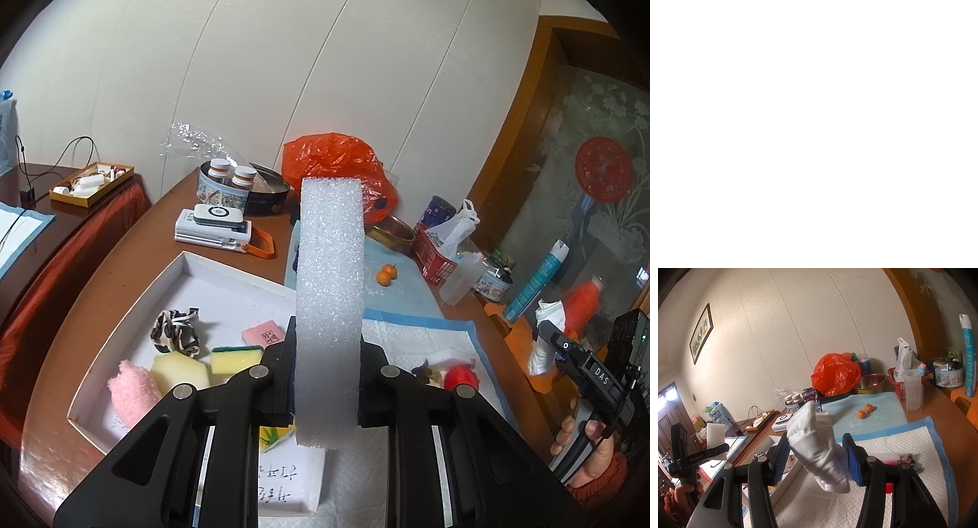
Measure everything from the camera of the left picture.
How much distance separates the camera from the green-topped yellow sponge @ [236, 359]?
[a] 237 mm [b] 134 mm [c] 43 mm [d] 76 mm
[a] 237 mm

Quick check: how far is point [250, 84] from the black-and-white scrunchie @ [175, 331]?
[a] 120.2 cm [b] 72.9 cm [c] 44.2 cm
[b] 72.9 cm

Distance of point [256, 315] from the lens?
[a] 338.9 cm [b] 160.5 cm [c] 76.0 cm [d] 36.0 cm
[d] 36.0 cm

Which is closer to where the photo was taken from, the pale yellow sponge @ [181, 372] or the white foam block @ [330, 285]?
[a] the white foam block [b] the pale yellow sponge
[a] the white foam block

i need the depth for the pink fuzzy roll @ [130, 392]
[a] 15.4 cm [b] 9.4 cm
[a] 15.4 cm

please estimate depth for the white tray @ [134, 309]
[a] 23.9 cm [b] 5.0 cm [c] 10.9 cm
[a] 23.9 cm

